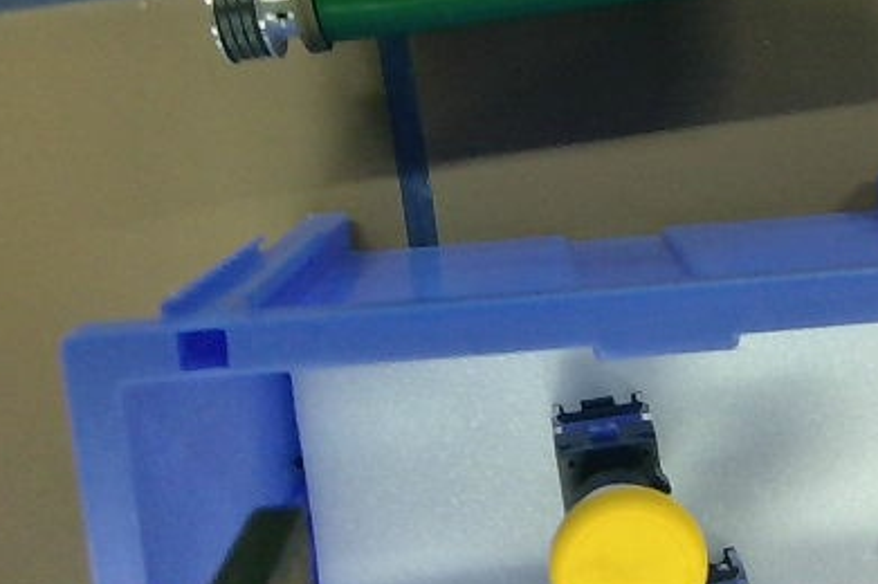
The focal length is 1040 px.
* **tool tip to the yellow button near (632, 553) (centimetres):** 10
